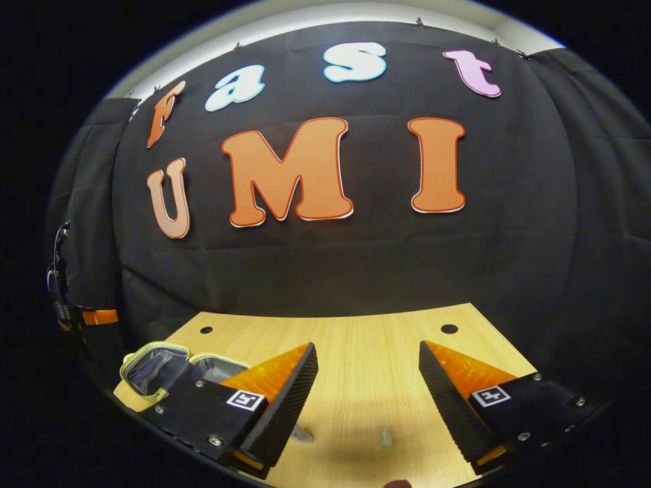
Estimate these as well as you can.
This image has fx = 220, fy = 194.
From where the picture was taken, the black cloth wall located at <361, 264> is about 25 inches away.
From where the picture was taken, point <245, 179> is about 22 inches away.
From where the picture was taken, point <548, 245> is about 18 inches away.
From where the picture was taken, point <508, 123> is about 16 inches away.
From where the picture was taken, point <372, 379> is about 16 inches away.
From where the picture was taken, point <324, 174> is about 21 inches away.
